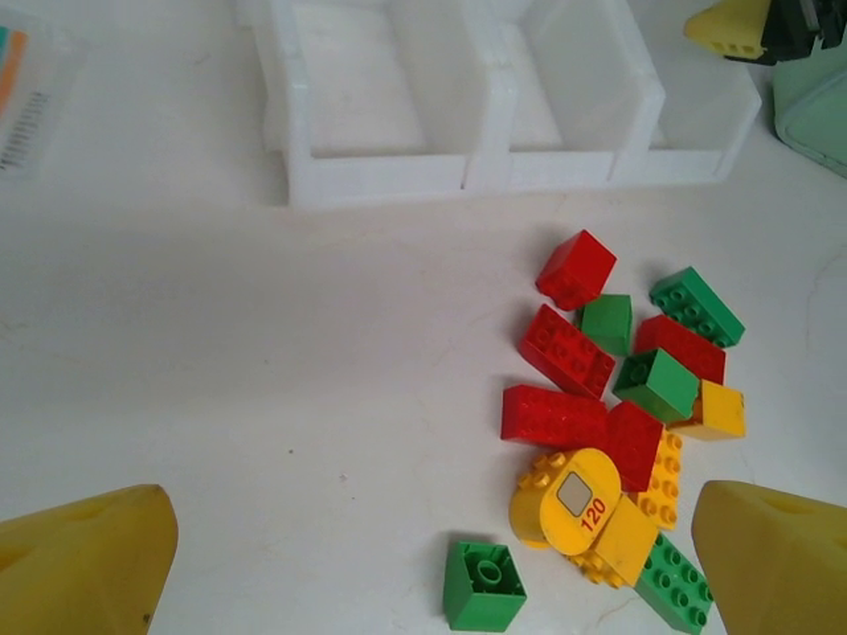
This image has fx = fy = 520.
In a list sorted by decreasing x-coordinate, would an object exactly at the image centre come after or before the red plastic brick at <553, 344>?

after

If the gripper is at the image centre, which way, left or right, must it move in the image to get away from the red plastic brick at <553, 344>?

left

